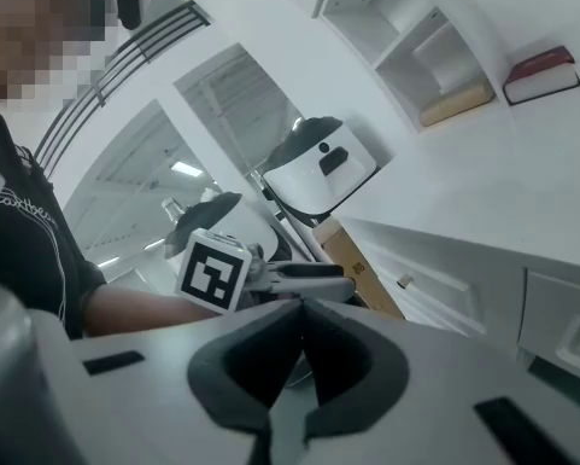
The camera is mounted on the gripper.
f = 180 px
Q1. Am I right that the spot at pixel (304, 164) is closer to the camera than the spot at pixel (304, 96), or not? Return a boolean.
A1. true

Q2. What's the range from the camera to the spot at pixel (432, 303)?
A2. about 0.26 m

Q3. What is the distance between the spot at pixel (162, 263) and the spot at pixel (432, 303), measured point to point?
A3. about 6.47 m

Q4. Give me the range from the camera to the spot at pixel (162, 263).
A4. about 5.11 m

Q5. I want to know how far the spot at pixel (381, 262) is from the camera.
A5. about 0.38 m

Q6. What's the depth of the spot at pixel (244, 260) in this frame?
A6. about 0.17 m

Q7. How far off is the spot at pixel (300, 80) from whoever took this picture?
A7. about 1.04 m

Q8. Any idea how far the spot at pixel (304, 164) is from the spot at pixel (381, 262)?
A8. about 0.57 m

